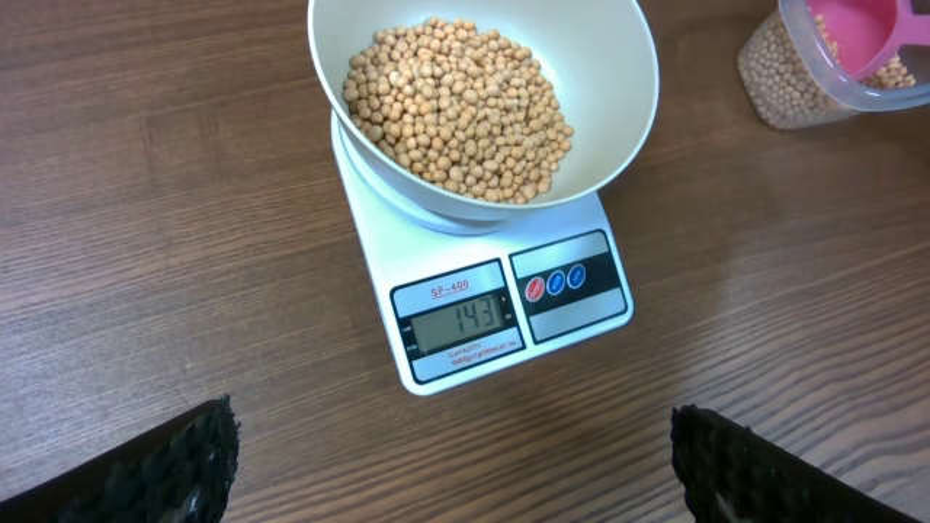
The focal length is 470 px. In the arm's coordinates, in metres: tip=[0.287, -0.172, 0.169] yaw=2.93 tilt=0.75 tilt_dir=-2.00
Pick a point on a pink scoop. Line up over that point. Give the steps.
Pink scoop: at (874, 26)
Going straight down, the gripper lands at: (400, 407)
Offset right in the image ~ 0.303 m
Offset up in the image ~ 0.248 m
Image right, in the arm's axes = (cos(yaw), sin(yaw)) = (cos(2.93), sin(2.93)) = (-0.978, 0.210)
Image up, in the arm's axes = (-sin(yaw), cos(yaw)) = (-0.210, -0.978)
Move = offset right * image right + offset up * image up = 0.303 * (-0.978, 0.210) + 0.248 * (-0.210, -0.978) = (-0.348, -0.179) m
Goal = tip + move = (0.287, -0.172) + (-0.348, -0.179) = (-0.061, -0.351) m
Distance to move = sqrt((-0.348)**2 + (-0.179)**2) = 0.391 m
Lined up already (within 0.02 m)? 0.391 >= 0.02, so no
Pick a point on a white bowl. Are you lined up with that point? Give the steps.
White bowl: at (586, 37)
Going straight down, the gripper lands at: (400, 407)
Offset right in the image ~ 0.091 m
Offset up in the image ~ 0.204 m
Image right, in the arm's axes = (cos(yaw), sin(yaw)) = (cos(2.93), sin(2.93)) = (-0.978, 0.210)
Image up, in the arm's axes = (-sin(yaw), cos(yaw)) = (-0.210, -0.978)
Move = offset right * image right + offset up * image up = 0.091 * (-0.978, 0.210) + 0.204 * (-0.210, -0.978) = (-0.132, -0.180) m
Goal = tip + move = (0.287, -0.172) + (-0.132, -0.180) = (0.155, -0.352) m
Distance to move = sqrt((-0.132)**2 + (-0.180)**2) = 0.223 m
Lined up (within 0.02 m)? 0.223 >= 0.02, so no
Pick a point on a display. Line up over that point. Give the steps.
Display: at (470, 318)
Going straight down, the gripper lands at: (400, 407)
Offset right in the image ~ 0.036 m
Offset up in the image ~ 0.050 m
Image right, in the arm's axes = (cos(yaw), sin(yaw)) = (cos(2.93), sin(2.93)) = (-0.978, 0.210)
Image up, in the arm's axes = (-sin(yaw), cos(yaw)) = (-0.210, -0.978)
Move = offset right * image right + offset up * image up = 0.036 * (-0.978, 0.210) + 0.050 * (-0.210, -0.978) = (-0.046, -0.041) m
Goal = tip + move = (0.287, -0.172) + (-0.046, -0.041) = (0.241, -0.213) m
Distance to move = sqrt((-0.046)**2 + (-0.041)**2) = 0.062 m
Lined up already (within 0.02 m)? 0.062 >= 0.02, so no
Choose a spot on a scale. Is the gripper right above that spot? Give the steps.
Scale: at (496, 292)
Going straight down, the gripper lands at: (400, 407)
Offset right in the image ~ 0.052 m
Offset up in the image ~ 0.064 m
Image right, in the arm's axes = (cos(yaw), sin(yaw)) = (cos(2.93), sin(2.93)) = (-0.978, 0.210)
Image up, in the arm's axes = (-sin(yaw), cos(yaw)) = (-0.210, -0.978)
Move = offset right * image right + offset up * image up = 0.052 * (-0.978, 0.210) + 0.064 * (-0.210, -0.978) = (-0.064, -0.052) m
Goal = tip + move = (0.287, -0.172) + (-0.064, -0.052) = (0.223, -0.224) m
Distance to move = sqrt((-0.064)**2 + (-0.052)**2) = 0.082 m
Lined up (within 0.02 m)? 0.082 >= 0.02, so no
